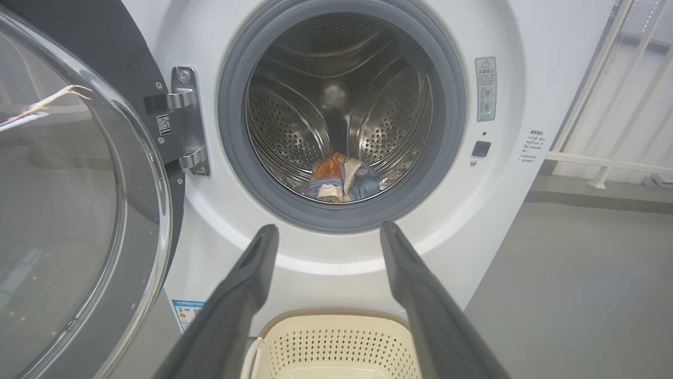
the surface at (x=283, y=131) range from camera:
0.601 m
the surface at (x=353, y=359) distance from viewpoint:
0.502 m
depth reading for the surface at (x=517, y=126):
0.322 m
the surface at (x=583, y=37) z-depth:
0.272 m
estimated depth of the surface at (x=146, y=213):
0.199 m
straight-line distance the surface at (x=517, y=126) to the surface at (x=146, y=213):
0.412 m
